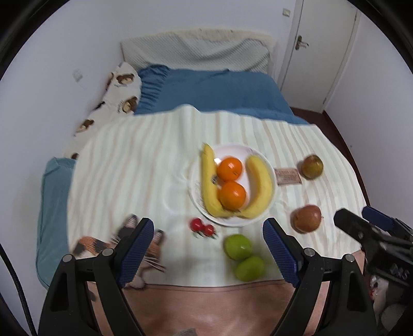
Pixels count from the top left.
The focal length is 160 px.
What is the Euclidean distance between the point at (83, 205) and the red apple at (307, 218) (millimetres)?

~476 mm

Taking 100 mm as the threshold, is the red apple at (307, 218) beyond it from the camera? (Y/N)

Y

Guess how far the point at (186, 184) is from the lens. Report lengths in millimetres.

~326 mm

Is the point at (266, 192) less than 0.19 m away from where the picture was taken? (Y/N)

N

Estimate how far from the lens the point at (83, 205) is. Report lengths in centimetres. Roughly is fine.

~27 cm

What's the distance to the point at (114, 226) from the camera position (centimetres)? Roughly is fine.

~25 cm

